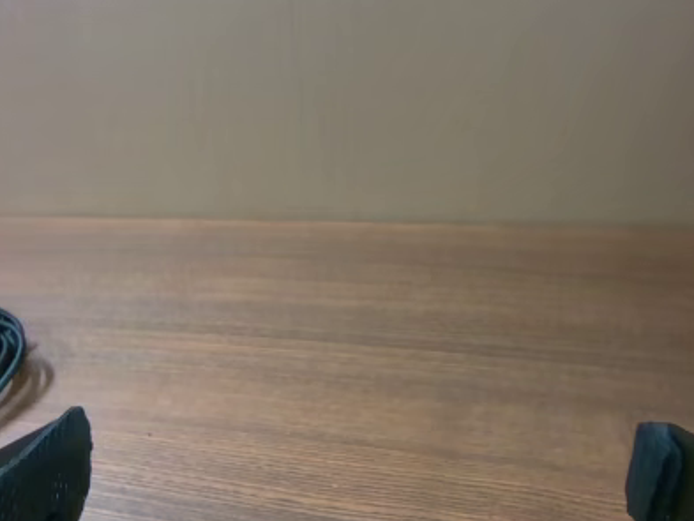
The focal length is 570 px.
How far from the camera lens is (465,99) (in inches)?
22.19

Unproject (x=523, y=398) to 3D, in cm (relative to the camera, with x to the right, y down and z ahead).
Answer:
(11.5, 8.9, 37.1)

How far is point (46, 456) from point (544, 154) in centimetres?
56.0

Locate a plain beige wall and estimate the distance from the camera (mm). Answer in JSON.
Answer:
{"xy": [375, 66], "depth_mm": 568}

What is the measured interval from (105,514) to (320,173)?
0.41 m

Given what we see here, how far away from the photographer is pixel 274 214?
2.228 ft

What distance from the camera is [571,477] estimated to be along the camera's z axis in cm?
31.1

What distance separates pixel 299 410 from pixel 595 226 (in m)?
0.38

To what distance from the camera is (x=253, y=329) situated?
0.47 metres

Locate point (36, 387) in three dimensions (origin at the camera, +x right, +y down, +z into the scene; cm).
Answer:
(-22.6, 9.3, 42.8)

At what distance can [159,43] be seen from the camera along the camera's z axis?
612mm

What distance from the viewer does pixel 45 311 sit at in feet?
1.74

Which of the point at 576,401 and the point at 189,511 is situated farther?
the point at 576,401

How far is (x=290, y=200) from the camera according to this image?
2.183 feet

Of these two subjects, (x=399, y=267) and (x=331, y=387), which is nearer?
(x=331, y=387)

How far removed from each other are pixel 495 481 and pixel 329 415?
0.11m

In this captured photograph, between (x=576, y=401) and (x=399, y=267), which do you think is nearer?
(x=576, y=401)

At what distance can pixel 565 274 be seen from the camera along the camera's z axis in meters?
0.50
